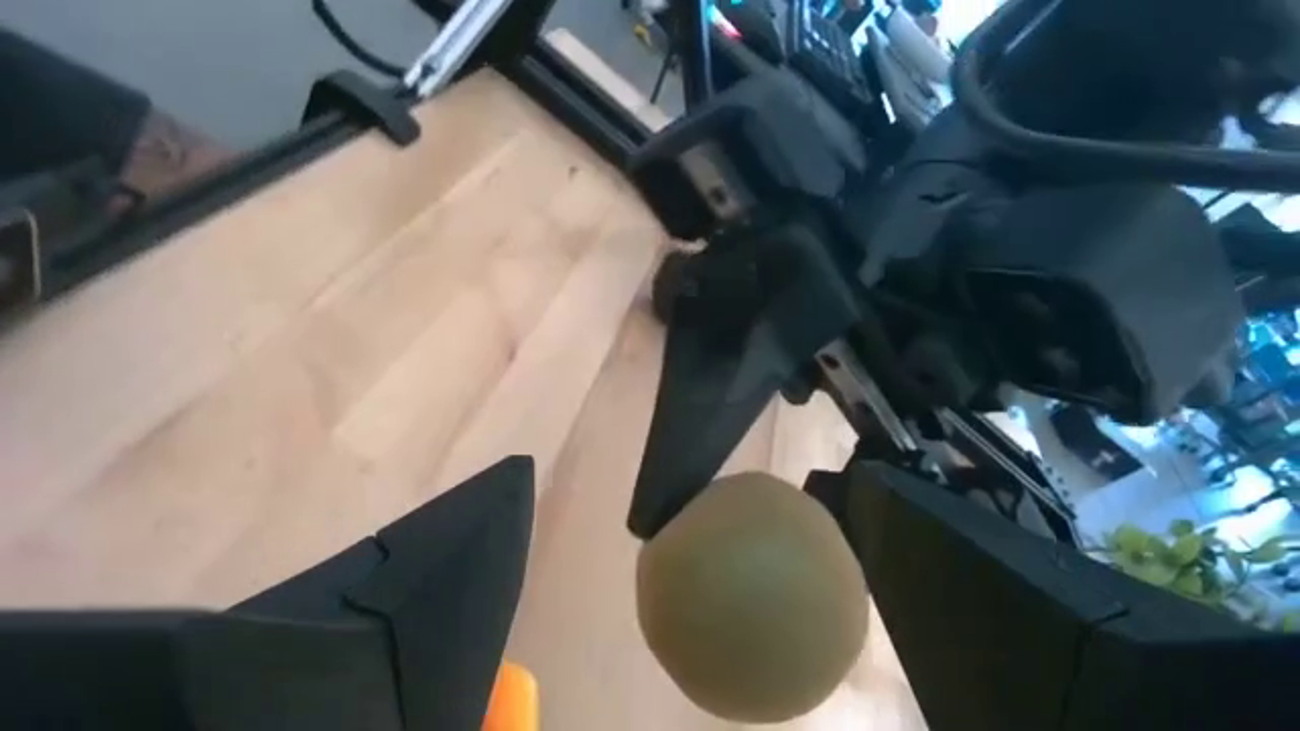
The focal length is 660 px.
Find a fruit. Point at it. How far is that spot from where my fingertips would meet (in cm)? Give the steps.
Where the fingertips would meet: pixel (709, 483), depth ≈ 10.9 cm
Fruit: pixel (752, 589), depth ≈ 12.7 cm
Ahead = object depth - fingertip depth = 12.7 - 10.9 = 1.8 cm
Right of the fingertips ≈ 1.0 cm
Down from the fingertips ≈ 2.4 cm
Straight-line distance = sqrt(ahead^2 + right^2 + down^2) = sqrt(1.8^2 + 1.0^2 + 2.4^2) = 3.2 cm
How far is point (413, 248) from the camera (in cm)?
36.9
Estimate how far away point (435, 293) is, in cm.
35.9
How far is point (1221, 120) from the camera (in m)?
0.173
